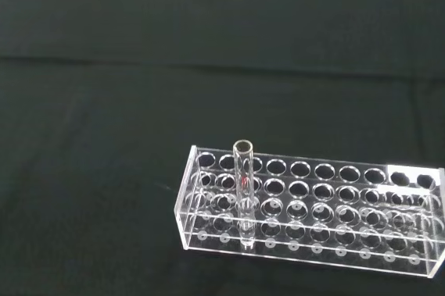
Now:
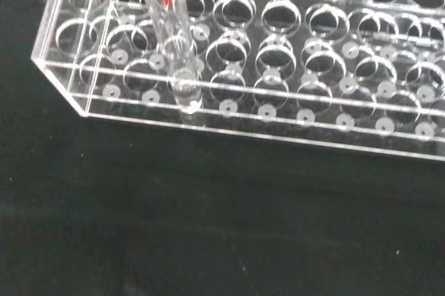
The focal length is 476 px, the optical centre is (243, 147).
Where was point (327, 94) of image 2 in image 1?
[329, 235]
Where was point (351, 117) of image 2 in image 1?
[344, 248]
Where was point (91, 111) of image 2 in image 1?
[190, 245]
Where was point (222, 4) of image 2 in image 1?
[267, 183]
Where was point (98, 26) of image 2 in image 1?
[197, 197]
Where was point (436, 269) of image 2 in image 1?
out of view
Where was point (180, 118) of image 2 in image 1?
[242, 248]
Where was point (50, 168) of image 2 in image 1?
[165, 279]
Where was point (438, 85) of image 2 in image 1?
[395, 229]
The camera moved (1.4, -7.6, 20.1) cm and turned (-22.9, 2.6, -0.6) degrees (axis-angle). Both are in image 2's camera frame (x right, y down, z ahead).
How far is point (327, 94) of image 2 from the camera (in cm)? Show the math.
In image 1: (329, 235)
Lens distortion: small
With the camera's turn undone = (329, 235) rotated by (22.9, -2.6, 0.6) degrees = (307, 43)
Disparity in y = 43 − 94 = -51 px
Pixels from centre = 43 − 147 = -104 px
Depth = (focal length × move down − pixels from centre × move ahead) ÷ disparity = (476 × (-7.6) − (-104) × 20.1) ÷ (-51) = (-3617.6 − (-2090.4)) ÷ (-51) = -1527.2 ÷ (-51) = 29.9 cm
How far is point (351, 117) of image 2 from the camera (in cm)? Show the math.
In image 1: (344, 248)
Lens distortion: small
With the camera's turn undone = (344, 248) rotated by (22.9, -2.6, 0.6) degrees = (321, 56)
Disparity in y = 56 − 117 = -61 px
Pixels from centre = 56 − 147 = -91 px
Depth = (focal length × move down − pixels from centre × move ahead) ÷ disparity = (476 × (-7.6) − (-91) × 20.1) ÷ (-61) = (-3617.6 − (-1829.1)) ÷ (-61) = -1788.5 ÷ (-61) = 29.3 cm
